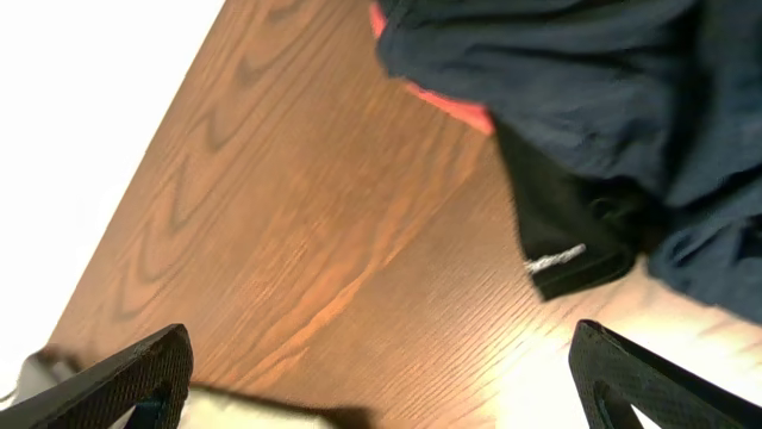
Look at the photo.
Input: gripper has to go left to reach the navy garment @ <572, 72>?
Output: no
Input: Vertical offset of the navy garment @ <572, 72> w.r.t. gripper axis, gripper frame.
Output: up: 49 millimeters
Input: Question for the scene: gripper goes 290 millimeters ahead in its facing direction — is the navy garment @ <572, 72> still beyond it?
Output: no
